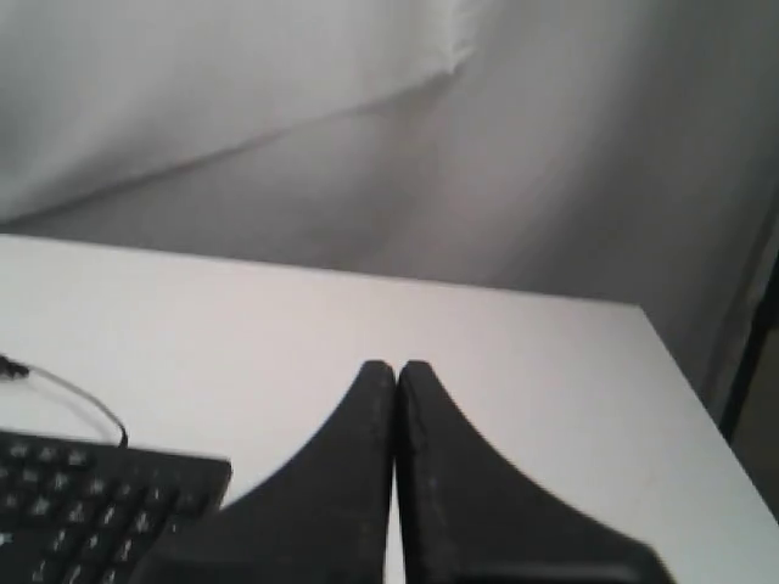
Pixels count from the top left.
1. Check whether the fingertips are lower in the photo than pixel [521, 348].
yes
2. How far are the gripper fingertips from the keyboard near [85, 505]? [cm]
approximately 32.2 centimeters
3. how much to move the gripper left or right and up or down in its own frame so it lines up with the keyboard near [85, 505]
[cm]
left 18.1 centimeters, down 18.6 centimeters
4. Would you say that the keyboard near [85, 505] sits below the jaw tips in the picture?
yes
